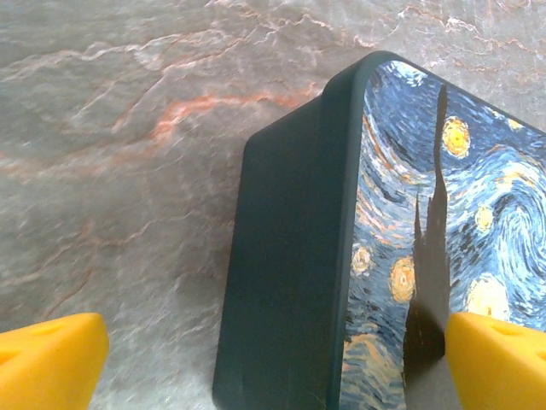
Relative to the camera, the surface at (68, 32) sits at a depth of 120 mm.
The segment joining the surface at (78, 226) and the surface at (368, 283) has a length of 98 mm.
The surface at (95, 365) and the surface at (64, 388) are 13 mm apart.
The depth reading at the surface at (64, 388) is 77 mm.
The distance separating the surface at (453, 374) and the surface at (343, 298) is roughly 43 mm.
